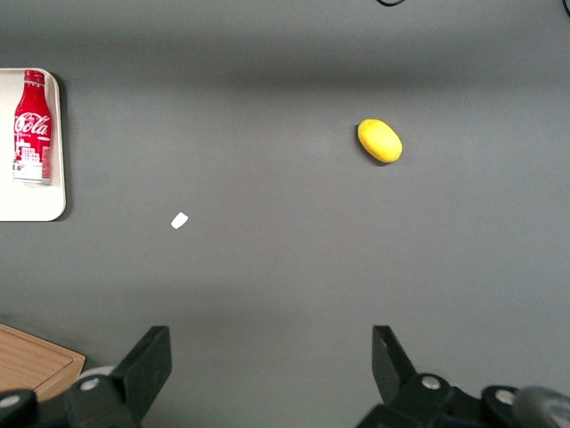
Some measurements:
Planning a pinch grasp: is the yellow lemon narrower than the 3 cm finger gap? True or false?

false

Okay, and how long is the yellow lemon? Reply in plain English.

A ruler laid along the yellow lemon would read about 7.8 cm.

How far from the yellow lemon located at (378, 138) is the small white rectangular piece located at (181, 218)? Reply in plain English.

The Euclidean distance from the small white rectangular piece located at (181, 218) to the yellow lemon located at (378, 138) measures 33.9 cm.

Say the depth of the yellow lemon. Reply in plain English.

The estimated depth of the yellow lemon from the camera is 53.3 cm.

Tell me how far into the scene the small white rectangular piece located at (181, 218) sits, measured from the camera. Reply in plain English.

In camera coordinates, the small white rectangular piece located at (181, 218) has a depth of 58.3 cm.

